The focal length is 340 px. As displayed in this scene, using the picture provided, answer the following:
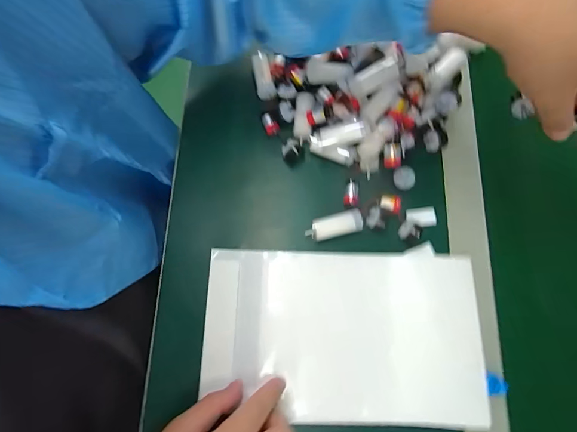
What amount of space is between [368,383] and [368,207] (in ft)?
0.57

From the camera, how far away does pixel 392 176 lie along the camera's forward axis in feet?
1.19

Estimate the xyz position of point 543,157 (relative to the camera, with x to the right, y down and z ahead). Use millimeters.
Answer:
(407, -93, 546)

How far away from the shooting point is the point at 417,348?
35.1 centimetres

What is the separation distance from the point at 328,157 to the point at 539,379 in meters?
0.46

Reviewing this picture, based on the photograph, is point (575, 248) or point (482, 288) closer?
point (482, 288)

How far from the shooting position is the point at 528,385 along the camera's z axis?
1.620ft

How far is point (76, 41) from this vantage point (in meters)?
0.20

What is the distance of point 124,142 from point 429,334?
34.9cm

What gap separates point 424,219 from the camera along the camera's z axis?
0.36 metres

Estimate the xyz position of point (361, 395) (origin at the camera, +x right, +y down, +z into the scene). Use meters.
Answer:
(0.070, 0.173, 0.329)

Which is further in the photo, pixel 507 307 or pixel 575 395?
pixel 507 307

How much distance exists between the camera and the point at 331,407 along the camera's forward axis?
1.051 feet

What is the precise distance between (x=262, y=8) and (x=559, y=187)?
21.20 inches

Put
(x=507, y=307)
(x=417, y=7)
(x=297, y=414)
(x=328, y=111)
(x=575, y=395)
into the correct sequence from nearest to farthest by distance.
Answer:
(x=417, y=7) < (x=297, y=414) < (x=328, y=111) < (x=575, y=395) < (x=507, y=307)

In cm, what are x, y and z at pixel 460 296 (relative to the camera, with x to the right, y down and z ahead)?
(18.5, 8.6, 36.6)

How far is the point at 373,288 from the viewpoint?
1.279ft

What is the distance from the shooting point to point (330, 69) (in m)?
0.36

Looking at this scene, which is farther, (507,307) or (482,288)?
(507,307)

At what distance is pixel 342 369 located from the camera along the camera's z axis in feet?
1.14

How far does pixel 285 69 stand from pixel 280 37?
10.0 cm

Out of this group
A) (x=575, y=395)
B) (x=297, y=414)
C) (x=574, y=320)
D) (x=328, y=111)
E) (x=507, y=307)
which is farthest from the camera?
(x=507, y=307)

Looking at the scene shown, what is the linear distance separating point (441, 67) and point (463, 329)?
0.28 metres
